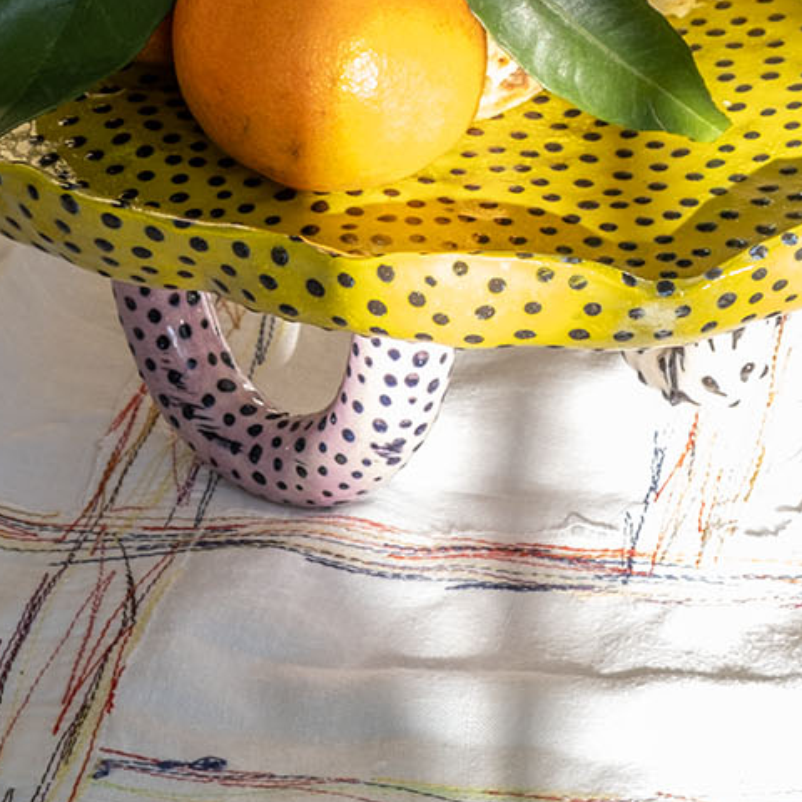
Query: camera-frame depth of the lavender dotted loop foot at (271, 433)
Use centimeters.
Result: 78.8
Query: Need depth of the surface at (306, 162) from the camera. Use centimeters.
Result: 74.2
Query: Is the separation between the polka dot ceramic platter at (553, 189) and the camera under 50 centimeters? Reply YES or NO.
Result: NO
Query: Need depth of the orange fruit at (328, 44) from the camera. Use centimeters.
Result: 73.3
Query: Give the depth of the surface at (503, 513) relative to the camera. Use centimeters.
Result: 79.4
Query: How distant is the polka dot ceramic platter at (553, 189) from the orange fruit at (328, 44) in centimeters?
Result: 6.7
